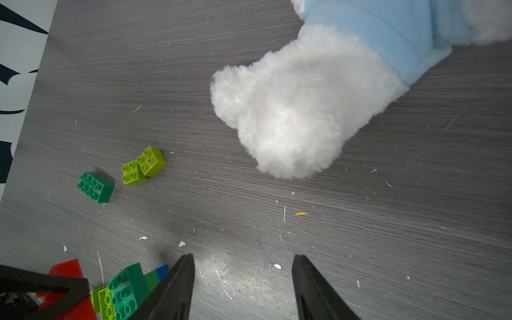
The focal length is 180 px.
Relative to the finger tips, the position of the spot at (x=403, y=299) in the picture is lower.
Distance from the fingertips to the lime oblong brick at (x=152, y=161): 23.4 centimeters.
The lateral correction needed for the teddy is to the right.
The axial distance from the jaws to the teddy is 2.6 centimeters.
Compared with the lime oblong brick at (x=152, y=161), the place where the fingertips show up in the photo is lower.
